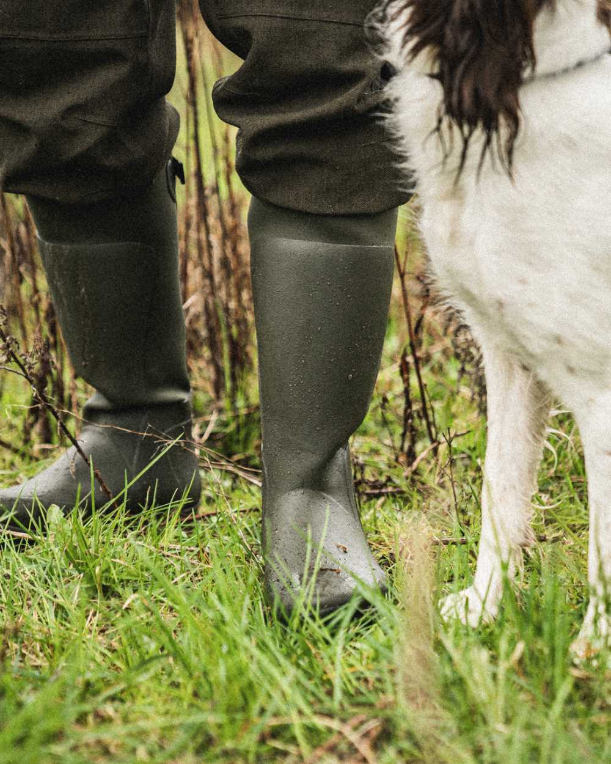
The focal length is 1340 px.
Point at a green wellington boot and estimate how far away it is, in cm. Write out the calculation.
Location: (315, 388)
Opposite edges: (318, 608), (321, 217)
Size in pixels = √((321 − 318)² + (608 − 217)²) = 391 px
Physical size ≈ 38.0 cm
Depth = focal length × physical size / size in pixels = 1340 × 38.0 / 391 = 130.2 cm
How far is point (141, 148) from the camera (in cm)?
137.0
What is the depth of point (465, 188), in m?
1.150
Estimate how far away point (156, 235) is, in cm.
149.9
